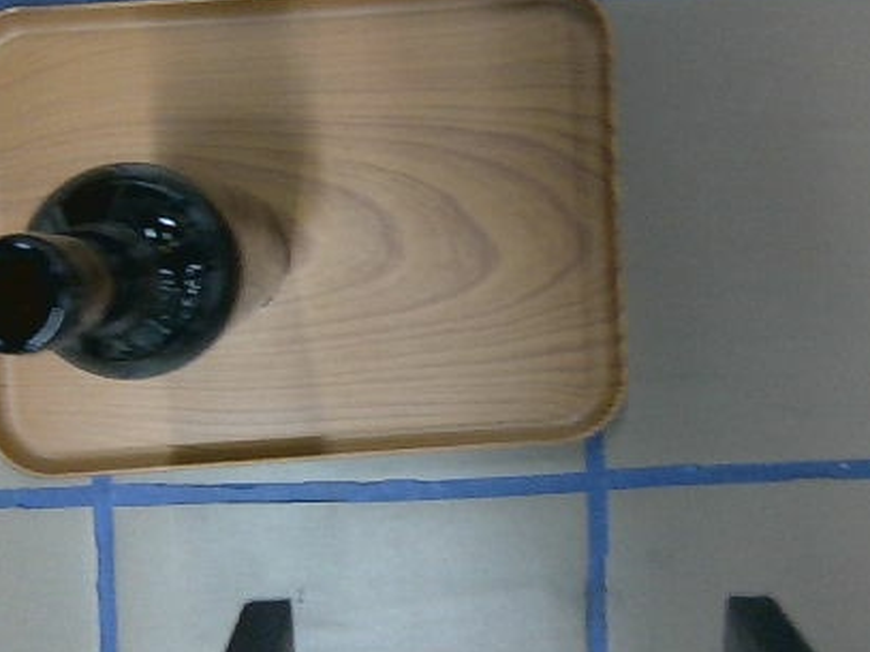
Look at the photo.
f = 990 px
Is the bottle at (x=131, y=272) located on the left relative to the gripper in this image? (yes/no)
Yes
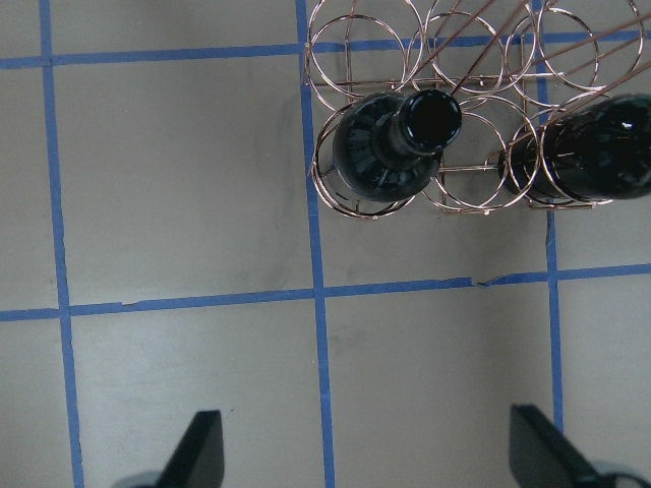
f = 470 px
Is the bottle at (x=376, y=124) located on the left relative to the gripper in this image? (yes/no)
No
